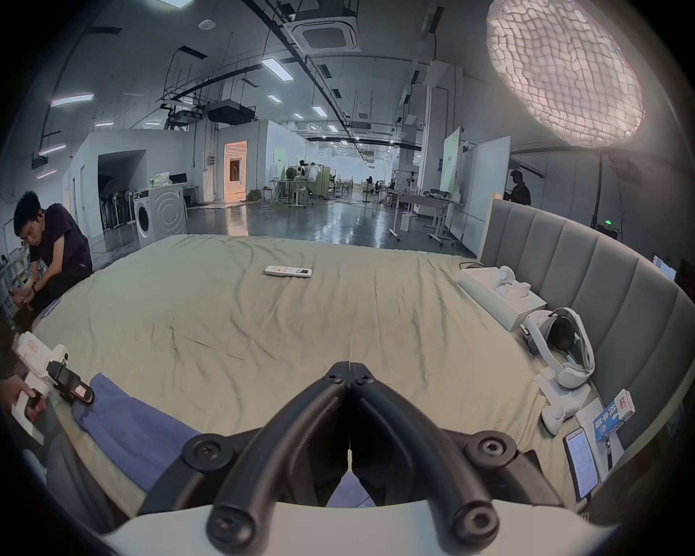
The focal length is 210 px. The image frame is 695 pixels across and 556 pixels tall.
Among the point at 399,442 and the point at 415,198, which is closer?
the point at 399,442

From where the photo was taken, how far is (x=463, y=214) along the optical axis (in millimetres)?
3312

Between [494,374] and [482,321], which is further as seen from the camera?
[482,321]

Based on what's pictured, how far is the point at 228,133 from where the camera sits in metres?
5.422

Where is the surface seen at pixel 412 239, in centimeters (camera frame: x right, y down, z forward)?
(107.4, -65.0, 327.7)

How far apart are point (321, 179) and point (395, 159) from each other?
2590mm

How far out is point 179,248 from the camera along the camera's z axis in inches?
33.31

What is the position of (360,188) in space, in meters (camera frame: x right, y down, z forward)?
(0.441, -2.965, 6.394)

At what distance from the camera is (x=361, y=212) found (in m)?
5.186

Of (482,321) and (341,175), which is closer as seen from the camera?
(482,321)

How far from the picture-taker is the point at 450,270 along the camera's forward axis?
32.48 inches

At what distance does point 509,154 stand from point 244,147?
7.672 meters

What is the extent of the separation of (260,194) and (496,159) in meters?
6.544

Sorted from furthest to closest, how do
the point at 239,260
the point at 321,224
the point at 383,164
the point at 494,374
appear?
the point at 383,164, the point at 321,224, the point at 239,260, the point at 494,374

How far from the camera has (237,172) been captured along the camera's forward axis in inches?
246.10

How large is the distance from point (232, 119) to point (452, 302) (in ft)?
26.728

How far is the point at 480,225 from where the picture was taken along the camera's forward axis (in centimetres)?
259.2

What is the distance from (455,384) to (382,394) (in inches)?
13.87

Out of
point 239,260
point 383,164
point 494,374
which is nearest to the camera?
point 494,374

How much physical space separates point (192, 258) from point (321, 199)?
6373mm

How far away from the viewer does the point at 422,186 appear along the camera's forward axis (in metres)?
5.211

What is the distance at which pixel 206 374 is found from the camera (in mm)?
288

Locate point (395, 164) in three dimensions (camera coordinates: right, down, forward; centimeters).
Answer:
(163.9, -384.8, 618.6)
